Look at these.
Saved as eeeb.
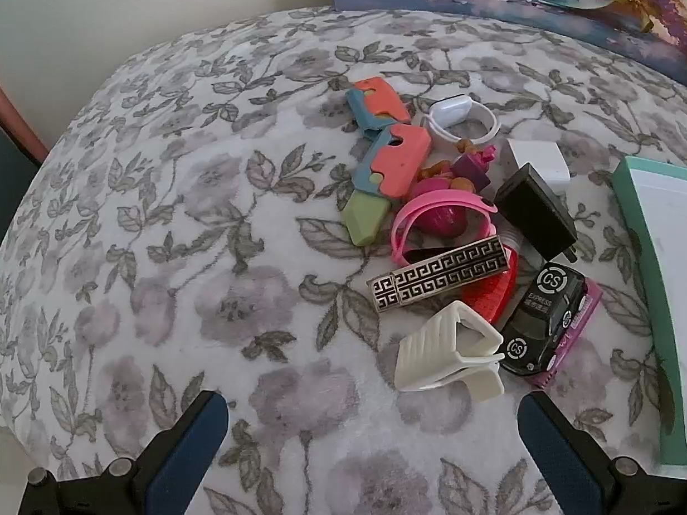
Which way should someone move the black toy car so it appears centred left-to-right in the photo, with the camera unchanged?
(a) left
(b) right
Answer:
(a) left
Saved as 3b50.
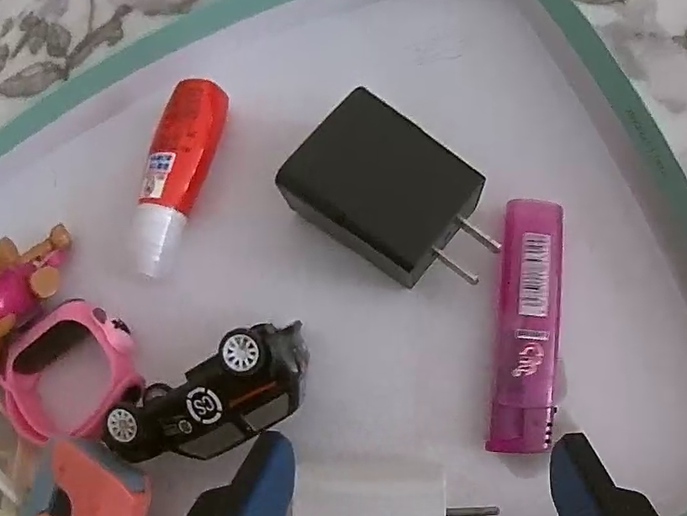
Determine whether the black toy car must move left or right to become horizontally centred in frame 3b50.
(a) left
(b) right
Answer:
(b) right
